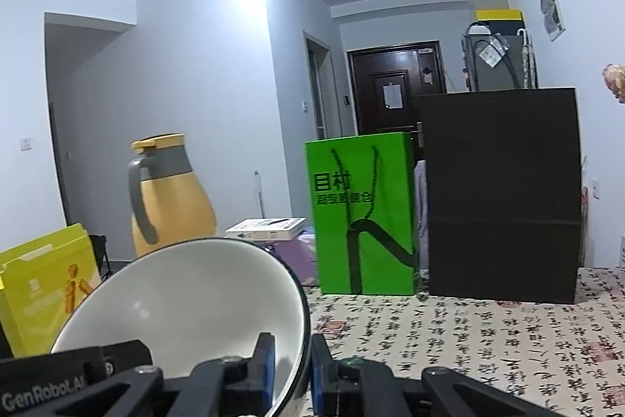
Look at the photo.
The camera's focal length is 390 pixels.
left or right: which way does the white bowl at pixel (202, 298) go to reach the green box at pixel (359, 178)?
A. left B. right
B

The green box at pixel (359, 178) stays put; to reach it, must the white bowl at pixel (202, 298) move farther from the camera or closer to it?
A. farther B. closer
A

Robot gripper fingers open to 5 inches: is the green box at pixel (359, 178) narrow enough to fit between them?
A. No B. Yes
A

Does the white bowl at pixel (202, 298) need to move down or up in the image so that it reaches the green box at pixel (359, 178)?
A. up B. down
A

